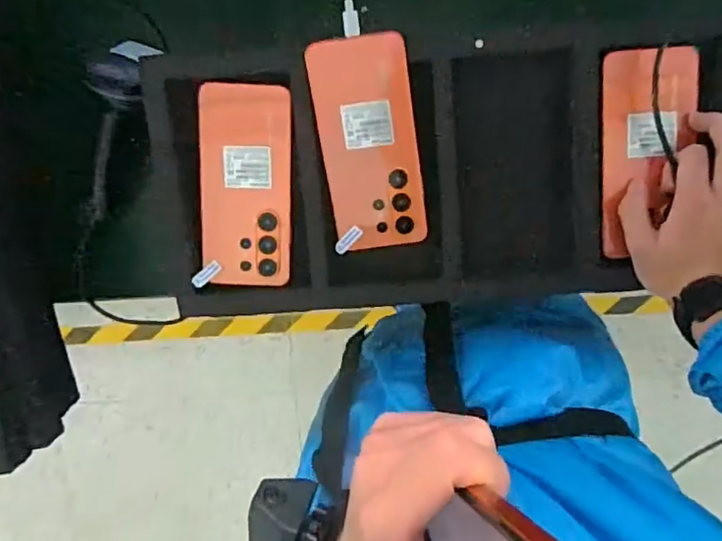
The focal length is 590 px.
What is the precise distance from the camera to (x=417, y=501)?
21.8 cm

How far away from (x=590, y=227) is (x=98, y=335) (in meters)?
1.26

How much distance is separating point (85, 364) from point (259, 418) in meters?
0.42

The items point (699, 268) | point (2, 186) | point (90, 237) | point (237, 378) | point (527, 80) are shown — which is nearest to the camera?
point (699, 268)

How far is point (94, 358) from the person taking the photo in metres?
1.43

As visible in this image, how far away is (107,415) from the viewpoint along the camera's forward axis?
1436 millimetres

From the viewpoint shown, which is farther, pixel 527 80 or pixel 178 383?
pixel 178 383

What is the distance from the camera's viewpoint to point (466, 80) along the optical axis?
477mm

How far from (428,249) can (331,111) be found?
0.14 meters

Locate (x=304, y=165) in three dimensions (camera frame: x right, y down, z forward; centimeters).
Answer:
(-4.7, -8.9, 50.0)

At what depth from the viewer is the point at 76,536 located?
1495 mm

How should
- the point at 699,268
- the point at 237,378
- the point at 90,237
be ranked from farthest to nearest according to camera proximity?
the point at 237,378, the point at 90,237, the point at 699,268

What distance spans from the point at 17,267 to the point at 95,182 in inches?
4.13

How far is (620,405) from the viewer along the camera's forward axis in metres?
0.49

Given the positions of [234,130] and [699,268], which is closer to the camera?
[699,268]

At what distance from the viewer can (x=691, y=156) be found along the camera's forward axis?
1.448ft

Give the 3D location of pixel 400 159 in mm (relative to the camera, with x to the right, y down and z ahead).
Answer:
(33, -93, 486)

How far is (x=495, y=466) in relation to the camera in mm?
226

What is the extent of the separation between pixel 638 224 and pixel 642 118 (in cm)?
9.0

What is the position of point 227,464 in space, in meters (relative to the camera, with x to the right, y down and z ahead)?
(-0.323, 0.471, 1.449)

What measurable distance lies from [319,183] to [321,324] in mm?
929

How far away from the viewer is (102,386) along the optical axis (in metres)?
1.43

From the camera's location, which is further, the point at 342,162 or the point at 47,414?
the point at 47,414
